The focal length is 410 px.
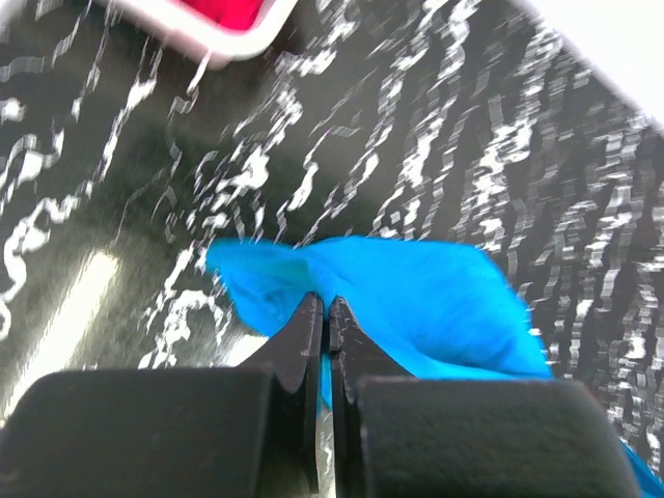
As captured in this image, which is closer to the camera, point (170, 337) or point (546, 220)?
point (170, 337)

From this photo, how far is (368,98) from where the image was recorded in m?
0.46

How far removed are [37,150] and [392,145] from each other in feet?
1.14

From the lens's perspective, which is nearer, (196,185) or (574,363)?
(196,185)

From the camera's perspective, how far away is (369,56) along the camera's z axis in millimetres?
467

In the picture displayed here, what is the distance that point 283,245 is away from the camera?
1.354 feet

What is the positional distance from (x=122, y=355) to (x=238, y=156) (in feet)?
0.69

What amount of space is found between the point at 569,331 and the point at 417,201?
0.950 ft

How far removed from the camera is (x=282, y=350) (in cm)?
9.2

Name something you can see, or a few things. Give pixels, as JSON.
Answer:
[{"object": "cloth", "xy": [415, 301]}]

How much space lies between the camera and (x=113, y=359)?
34.7 centimetres

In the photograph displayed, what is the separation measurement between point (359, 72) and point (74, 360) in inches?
15.98

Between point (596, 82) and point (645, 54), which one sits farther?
point (596, 82)

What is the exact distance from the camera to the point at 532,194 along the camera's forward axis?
1.786ft

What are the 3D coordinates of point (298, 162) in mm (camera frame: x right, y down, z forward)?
(-37, -95, 424)

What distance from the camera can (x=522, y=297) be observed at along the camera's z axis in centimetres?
52.2

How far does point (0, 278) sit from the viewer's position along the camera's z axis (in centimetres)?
32.2

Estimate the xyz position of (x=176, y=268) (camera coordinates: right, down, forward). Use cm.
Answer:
(-14.5, 1.4, 37.2)
